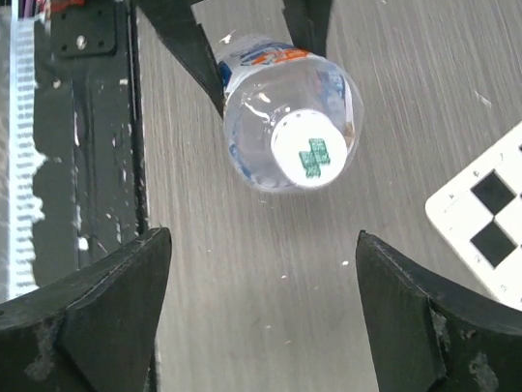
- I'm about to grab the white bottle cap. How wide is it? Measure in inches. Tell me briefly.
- 1.1 inches or so.
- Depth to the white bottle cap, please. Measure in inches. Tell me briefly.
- Roughly 7.0 inches.
